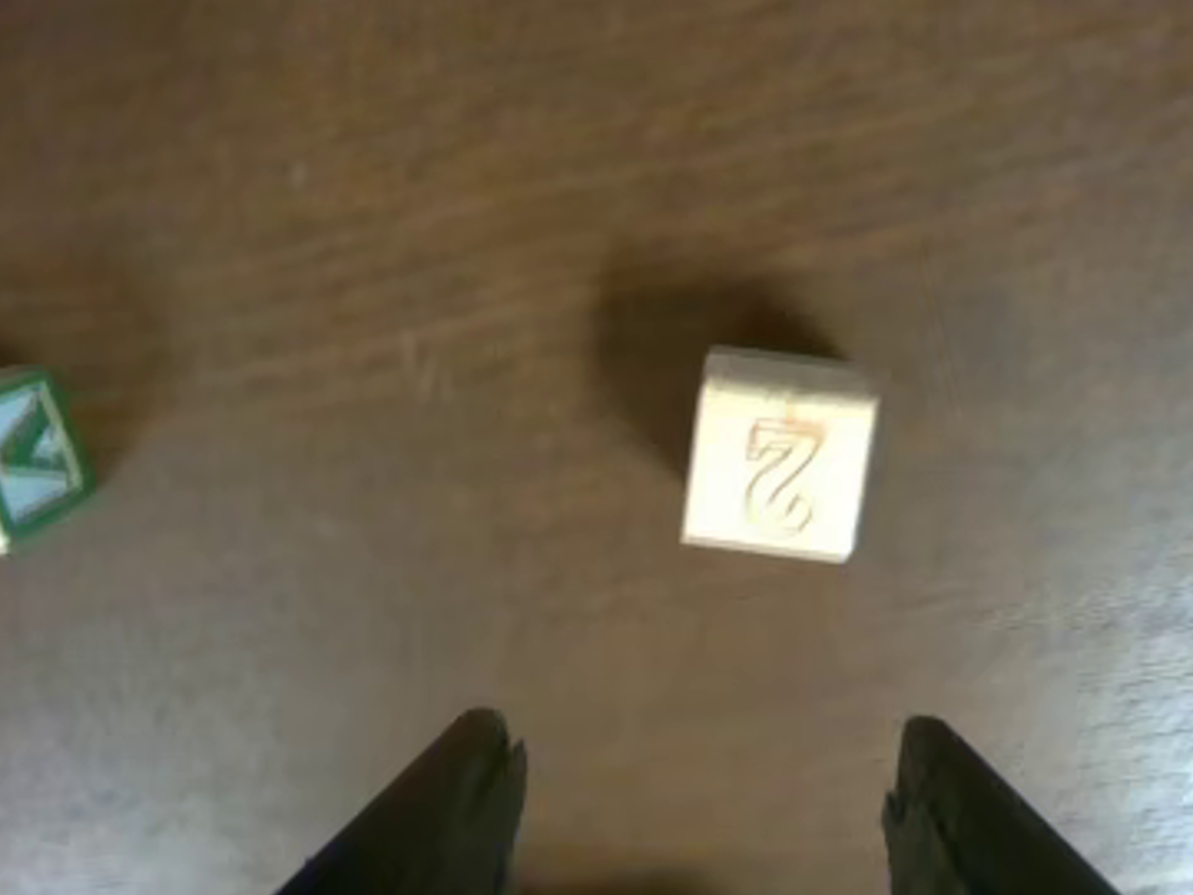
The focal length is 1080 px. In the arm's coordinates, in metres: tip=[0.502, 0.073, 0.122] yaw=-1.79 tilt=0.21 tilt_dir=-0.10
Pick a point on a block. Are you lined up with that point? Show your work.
Block: pixel (783, 432)
Spot straight below the gripper: (714, 457)
Error right in the picture ≈ 0.012 m
Error up in the picture ≈ 0.005 m
Picture right, in the arm's axes = (cos(yaw), sin(yaw)) = (cos(-1.79), sin(-1.79)) = (-0.217, -0.976)
Picture up, in the arm's axes = (-sin(yaw), cos(yaw)) = (0.976, -0.217)
Move = error right · picture right + error up · picture up = 0.012 · (-0.217, -0.976) + 0.005 · (0.976, -0.217) = (0.002, -0.013) m
Target = tip + move = (0.502, 0.073) + (0.002, -0.013) = (0.504, 0.060) m
Distance to move = √(0.002² + (-0.013)²) = 0.013 m
Lined up (within 0.02 m)? 0.013 < 0.02, so yes
